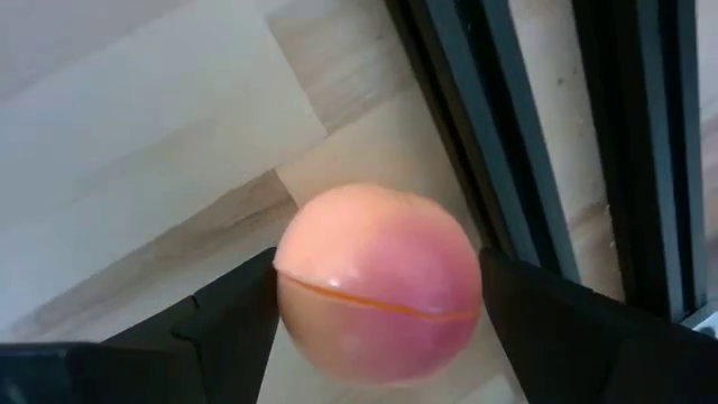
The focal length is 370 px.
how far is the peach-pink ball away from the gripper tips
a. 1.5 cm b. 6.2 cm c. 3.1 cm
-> c. 3.1 cm
